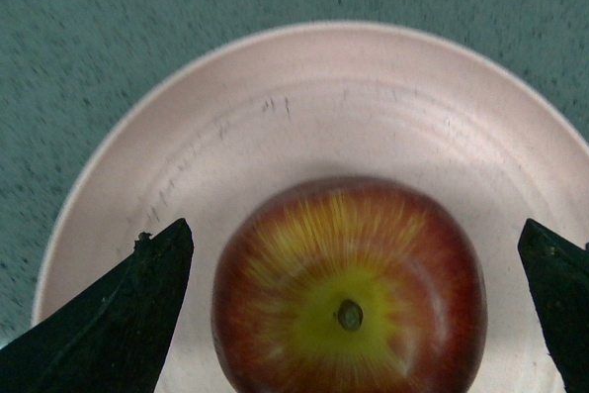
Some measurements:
If I'm looking through this camera, how far away is the apple (cm)? Round it.
9
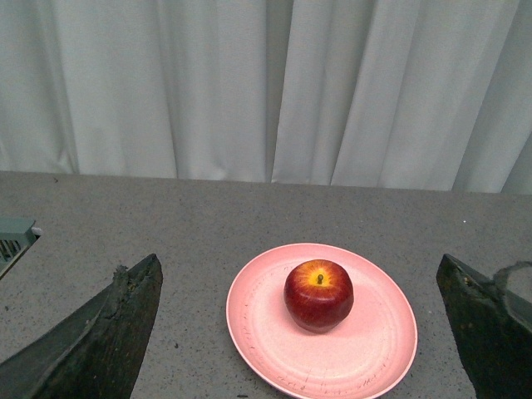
If I'm looking through this camera, how far away is the apple (cm)? Round it.
36
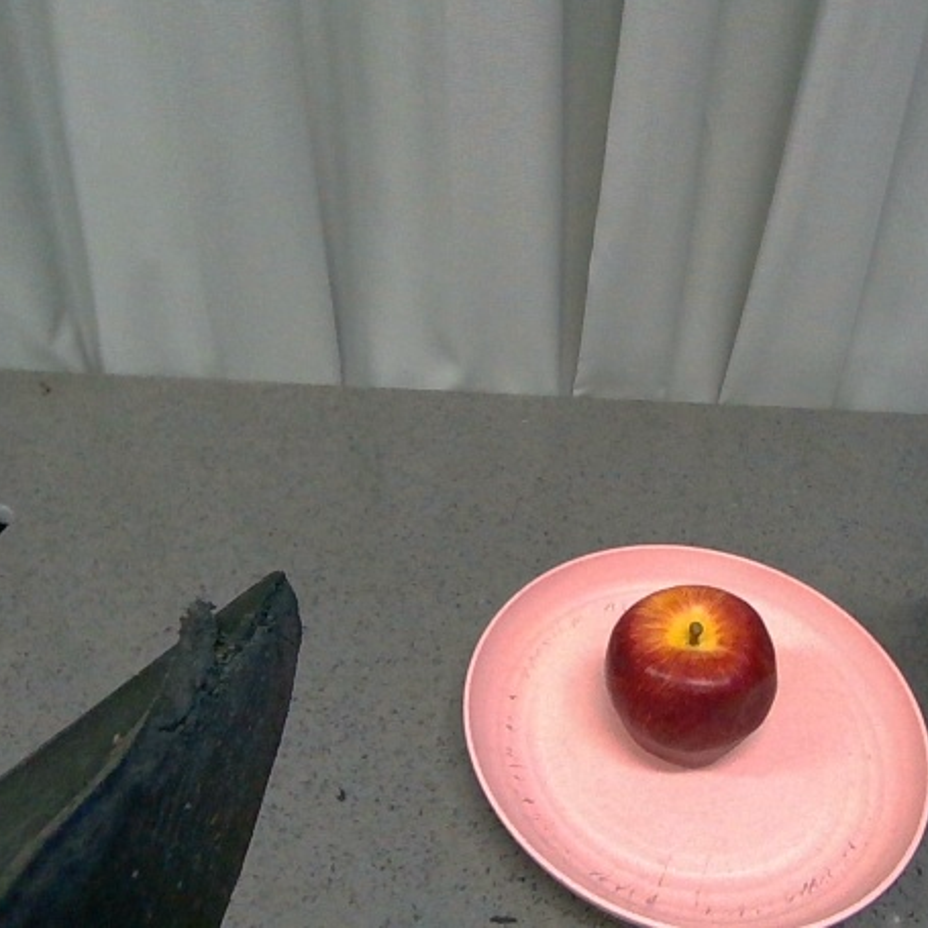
If I'm looking through this camera, how far away is the plate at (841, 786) (cm)? Round it.
39
